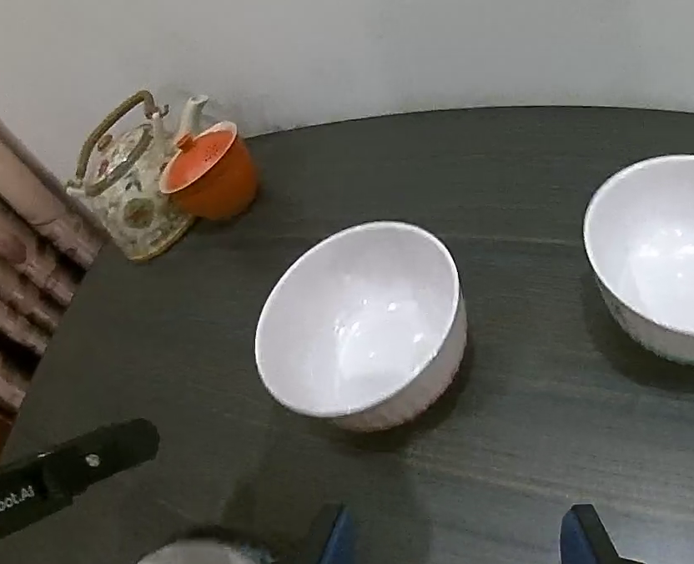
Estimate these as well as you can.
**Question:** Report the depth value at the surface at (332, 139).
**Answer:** 48.9 centimeters.

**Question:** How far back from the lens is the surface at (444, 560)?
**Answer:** 21.6 centimeters.

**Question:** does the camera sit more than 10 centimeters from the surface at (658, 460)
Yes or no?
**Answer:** Yes.

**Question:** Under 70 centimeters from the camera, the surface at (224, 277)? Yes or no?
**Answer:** Yes.

